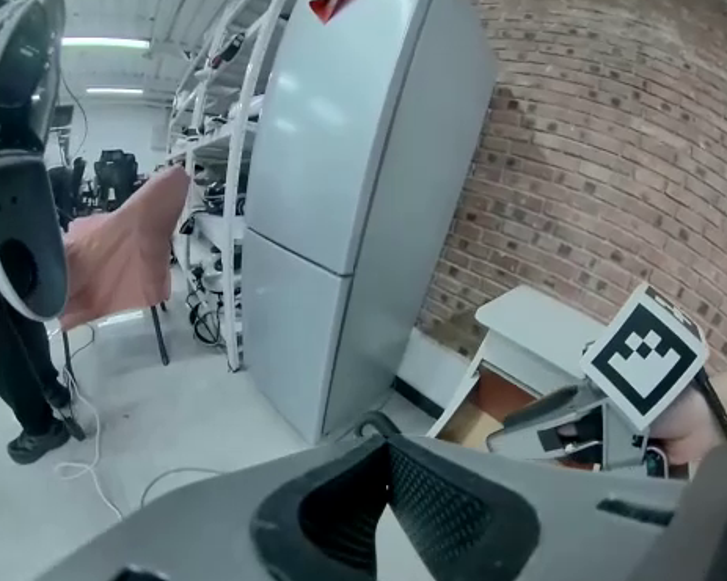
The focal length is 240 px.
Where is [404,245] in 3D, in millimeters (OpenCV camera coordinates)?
(117, -131, 680)

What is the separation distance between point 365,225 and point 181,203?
95.5 cm

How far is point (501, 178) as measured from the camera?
0.785 m

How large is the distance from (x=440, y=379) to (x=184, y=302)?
168.1cm

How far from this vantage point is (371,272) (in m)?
0.611

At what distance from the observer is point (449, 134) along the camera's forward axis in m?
0.608

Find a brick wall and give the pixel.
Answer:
[630, 123]

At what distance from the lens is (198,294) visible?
1.153m

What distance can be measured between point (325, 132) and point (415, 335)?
2.887 feet

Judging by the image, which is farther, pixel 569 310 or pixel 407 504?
pixel 569 310

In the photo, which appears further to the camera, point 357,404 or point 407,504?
point 357,404

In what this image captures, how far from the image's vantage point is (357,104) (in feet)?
1.408

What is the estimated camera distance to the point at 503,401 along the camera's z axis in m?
0.397

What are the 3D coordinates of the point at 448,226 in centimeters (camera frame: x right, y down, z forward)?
(32.1, -24.9, 87.0)

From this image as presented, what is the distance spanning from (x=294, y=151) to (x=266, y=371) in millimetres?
769

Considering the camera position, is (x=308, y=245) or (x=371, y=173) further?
(x=308, y=245)

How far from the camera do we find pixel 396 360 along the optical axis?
1.070 meters

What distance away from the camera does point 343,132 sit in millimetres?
462
